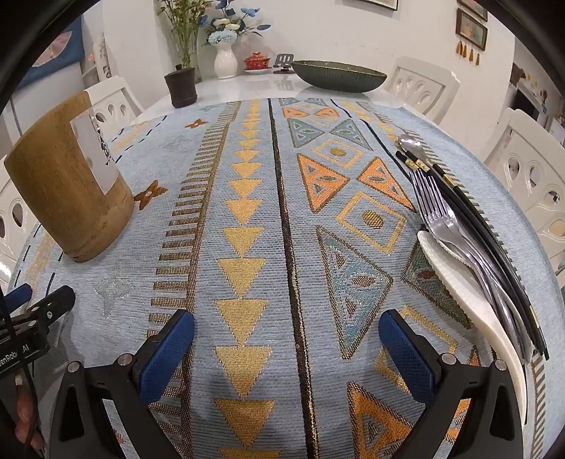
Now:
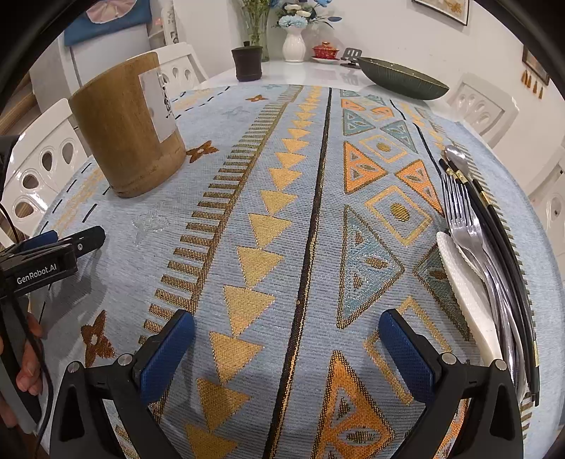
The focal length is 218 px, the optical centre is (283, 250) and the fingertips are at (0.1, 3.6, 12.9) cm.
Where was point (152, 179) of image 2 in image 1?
[104, 237]
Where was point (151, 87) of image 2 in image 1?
[85, 132]
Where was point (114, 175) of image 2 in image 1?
[64, 239]
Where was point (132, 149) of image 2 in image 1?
[75, 209]
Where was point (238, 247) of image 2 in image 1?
[217, 302]
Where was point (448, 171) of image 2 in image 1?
[408, 162]
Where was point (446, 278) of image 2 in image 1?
[435, 275]
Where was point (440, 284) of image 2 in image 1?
[430, 284]
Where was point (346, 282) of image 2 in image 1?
[339, 311]
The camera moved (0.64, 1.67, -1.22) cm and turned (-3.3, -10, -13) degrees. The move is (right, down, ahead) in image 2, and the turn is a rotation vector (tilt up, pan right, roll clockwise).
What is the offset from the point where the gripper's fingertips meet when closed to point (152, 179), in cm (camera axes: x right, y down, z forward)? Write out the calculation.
In image 1: (104, 237)
Lens distortion: too large to triangulate
Depth by eye ≈ 16.6 cm
Right of the camera ≈ -12.0 cm
Down from the camera ≈ -6.5 cm
From the fingertips = (right, down, depth) − fingertips = (-12.0, -6.5, 16.6) − (0.1, 3.6, 12.9) = (-12.1, -10.1, 3.7) cm
Would closing now pinch that exact spot? no
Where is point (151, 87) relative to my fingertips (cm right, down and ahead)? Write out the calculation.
In image 1: (85, 132)
Lens distortion: too large to triangulate
Depth by eye ≈ 11.7 cm
Right of the camera ≈ -11.0 cm
Down from the camera ≈ -13.6 cm
From the fingertips = (right, down, depth) − fingertips = (-11.0, -13.6, 11.7) − (0.1, 3.6, 12.9) = (-11.1, -17.2, -1.2) cm
Would closing now pinch that exact spot? no
